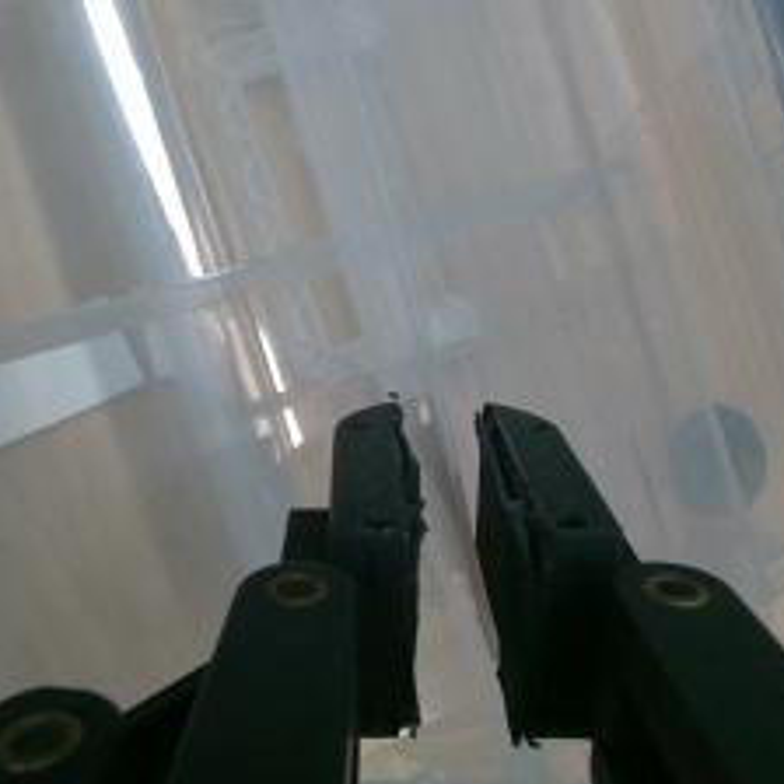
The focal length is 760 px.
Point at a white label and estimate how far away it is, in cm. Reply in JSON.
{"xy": [50, 386], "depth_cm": 23.9}
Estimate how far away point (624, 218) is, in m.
0.304
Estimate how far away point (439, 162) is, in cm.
28.1
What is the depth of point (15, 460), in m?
0.236
